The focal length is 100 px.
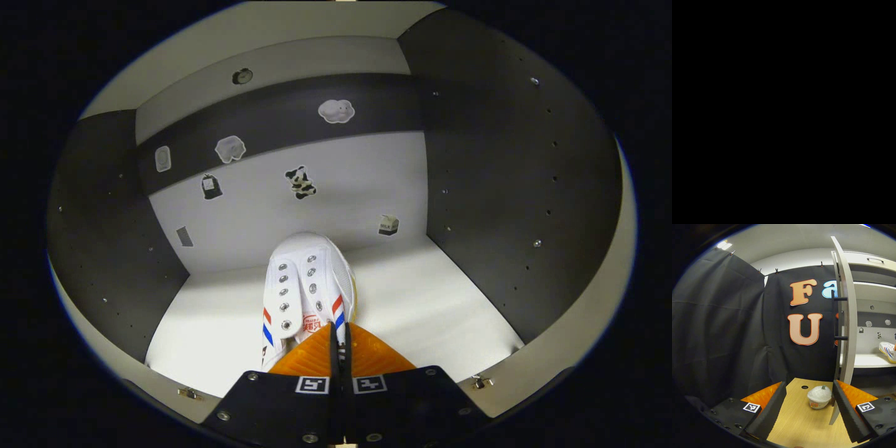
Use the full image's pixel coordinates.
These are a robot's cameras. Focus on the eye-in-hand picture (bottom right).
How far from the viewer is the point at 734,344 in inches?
32.04

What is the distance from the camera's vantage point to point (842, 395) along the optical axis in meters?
0.081

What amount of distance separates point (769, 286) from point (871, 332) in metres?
1.332

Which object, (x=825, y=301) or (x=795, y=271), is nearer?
(x=825, y=301)

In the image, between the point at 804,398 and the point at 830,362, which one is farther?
the point at 830,362

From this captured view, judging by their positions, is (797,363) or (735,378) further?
(797,363)

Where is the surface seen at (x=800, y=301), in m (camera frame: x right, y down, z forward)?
(0.158, -0.418, 0.997)

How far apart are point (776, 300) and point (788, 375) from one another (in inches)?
40.26

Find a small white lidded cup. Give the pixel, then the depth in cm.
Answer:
(819,396), 42.2 cm

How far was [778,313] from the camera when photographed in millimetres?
1145

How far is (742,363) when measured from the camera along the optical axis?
33.42 inches

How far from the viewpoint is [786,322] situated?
1.079 meters

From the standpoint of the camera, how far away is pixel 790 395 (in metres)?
0.631

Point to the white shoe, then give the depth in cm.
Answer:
(890, 352), 28.7 cm

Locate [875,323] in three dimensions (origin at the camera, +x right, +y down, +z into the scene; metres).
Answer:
(0.704, -0.126, 0.535)

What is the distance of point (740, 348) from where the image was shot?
858 millimetres

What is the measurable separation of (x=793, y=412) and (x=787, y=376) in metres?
0.670

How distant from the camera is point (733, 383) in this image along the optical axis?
0.727m

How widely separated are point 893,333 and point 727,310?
1.473m
